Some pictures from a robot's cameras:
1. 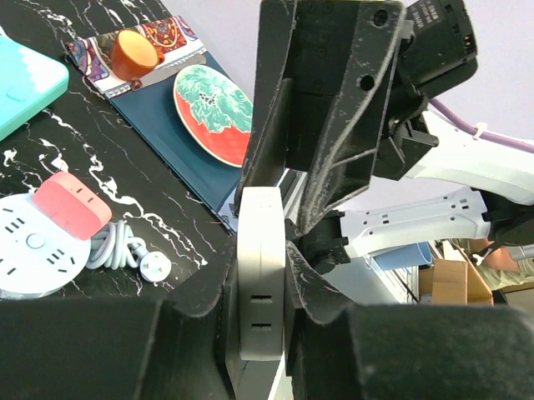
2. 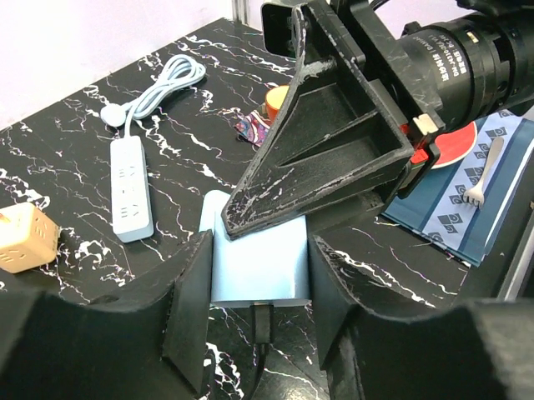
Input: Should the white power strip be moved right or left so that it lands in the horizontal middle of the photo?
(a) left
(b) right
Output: b
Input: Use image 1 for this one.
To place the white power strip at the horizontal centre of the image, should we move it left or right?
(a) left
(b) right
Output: b
